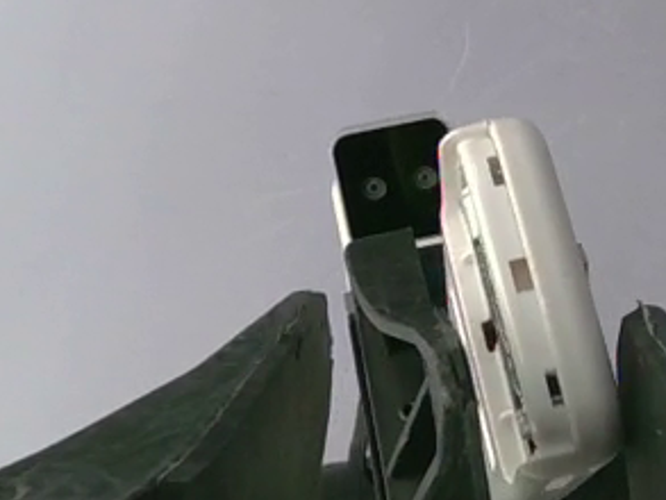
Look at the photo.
Work out how far the spot at pixel 510,76 is from the camera's viewpoint. Reply in plain English.
Answer: Relative to the camera, the spot at pixel 510,76 sits at a depth of 755 mm.
In this picture, how far from the camera is the spot at pixel 319,114? Reply in plain English.
Answer: The camera is separated from the spot at pixel 319,114 by 742 mm.
what depth is the spot at pixel 242,305 at
Reply in plain English.
Answer: The depth of the spot at pixel 242,305 is 731 mm.
what is distance between the spot at pixel 319,114 and the spot at pixel 510,76
Reply in plain English.
Answer: The real-world distance between the spot at pixel 319,114 and the spot at pixel 510,76 is approximately 152 mm.
distance from camera to the spot at pixel 114,107? Reply in plain English.
Answer: The estimated depth of the spot at pixel 114,107 from the camera is 732 mm.
Less than 1000 mm between the lens and the spot at pixel 10,212? (yes/no)
Answer: Yes.
